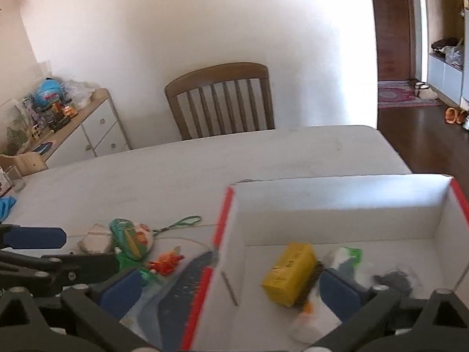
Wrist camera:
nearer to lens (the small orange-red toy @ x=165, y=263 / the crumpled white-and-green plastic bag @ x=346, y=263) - the crumpled white-and-green plastic bag
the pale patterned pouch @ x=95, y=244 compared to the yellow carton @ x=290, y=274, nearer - the yellow carton
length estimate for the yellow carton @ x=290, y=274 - 7 cm
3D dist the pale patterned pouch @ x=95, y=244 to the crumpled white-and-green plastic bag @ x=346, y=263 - 37 cm
